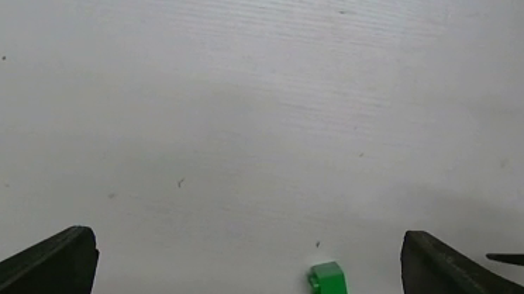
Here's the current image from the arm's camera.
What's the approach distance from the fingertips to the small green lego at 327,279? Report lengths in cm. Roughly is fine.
Close to 12 centimeters.

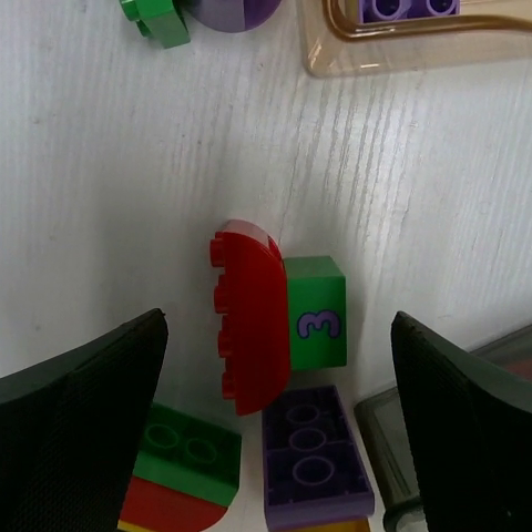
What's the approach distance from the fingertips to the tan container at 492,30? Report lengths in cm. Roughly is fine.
Close to 8 centimeters.

